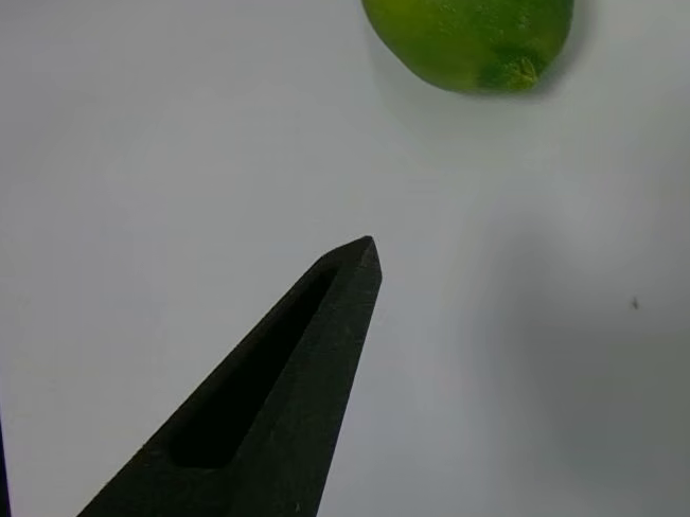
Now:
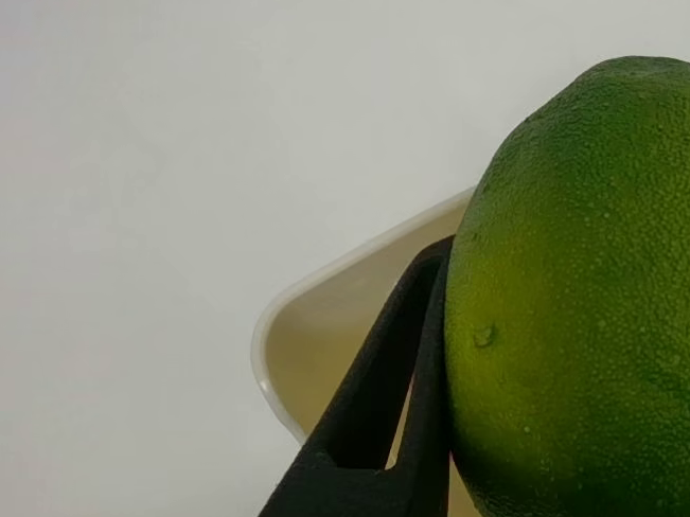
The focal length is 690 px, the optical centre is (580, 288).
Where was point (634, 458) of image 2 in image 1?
moved
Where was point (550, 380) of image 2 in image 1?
moved
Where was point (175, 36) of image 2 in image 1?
out of view
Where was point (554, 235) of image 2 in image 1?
moved
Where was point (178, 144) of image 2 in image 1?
out of view
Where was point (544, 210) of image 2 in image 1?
moved
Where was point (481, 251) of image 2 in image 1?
moved
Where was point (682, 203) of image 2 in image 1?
moved
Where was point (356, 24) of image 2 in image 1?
out of view
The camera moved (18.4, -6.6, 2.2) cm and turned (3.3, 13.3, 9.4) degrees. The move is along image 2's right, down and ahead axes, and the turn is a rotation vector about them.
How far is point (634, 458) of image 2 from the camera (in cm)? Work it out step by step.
In image 1: it moved, so can't triangulate
Depth by eye ~ 8.1 cm
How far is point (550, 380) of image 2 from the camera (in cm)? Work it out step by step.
In image 1: it moved, so can't triangulate
Depth by eye ~ 8.4 cm
